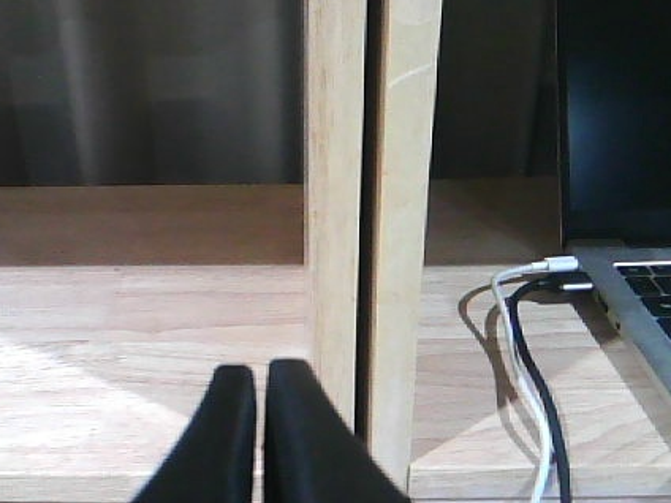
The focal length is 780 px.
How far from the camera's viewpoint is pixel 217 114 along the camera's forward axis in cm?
65.0

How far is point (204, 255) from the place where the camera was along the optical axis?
1.617ft

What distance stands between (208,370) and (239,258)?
0.116m

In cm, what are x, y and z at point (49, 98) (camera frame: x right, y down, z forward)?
(-23.6, -12.7, 63.0)

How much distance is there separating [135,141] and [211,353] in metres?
0.312

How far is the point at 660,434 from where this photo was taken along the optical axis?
14.26 inches

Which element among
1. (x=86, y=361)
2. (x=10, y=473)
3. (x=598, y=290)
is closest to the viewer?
(x=10, y=473)

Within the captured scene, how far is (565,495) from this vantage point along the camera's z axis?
337 mm

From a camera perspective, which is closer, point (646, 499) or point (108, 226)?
point (646, 499)

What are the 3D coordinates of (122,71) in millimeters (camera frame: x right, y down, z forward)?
(-173, -147, 625)

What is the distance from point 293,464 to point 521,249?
43.6 cm

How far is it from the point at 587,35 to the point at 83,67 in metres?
0.380

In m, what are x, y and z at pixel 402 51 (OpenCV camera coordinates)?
(0.022, -0.064, 0.253)

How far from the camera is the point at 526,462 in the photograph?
345 millimetres

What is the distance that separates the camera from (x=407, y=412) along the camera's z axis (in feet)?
1.067

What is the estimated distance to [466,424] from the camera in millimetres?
364

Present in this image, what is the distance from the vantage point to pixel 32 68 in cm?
61.8

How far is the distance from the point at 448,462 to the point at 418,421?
1.03 inches

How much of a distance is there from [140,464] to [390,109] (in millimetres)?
185

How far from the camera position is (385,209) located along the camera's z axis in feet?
0.916

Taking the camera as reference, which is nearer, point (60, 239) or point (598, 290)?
point (598, 290)

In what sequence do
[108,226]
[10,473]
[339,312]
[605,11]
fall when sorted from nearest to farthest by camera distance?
[339,312]
[10,473]
[605,11]
[108,226]

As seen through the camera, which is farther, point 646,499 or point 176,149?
point 176,149
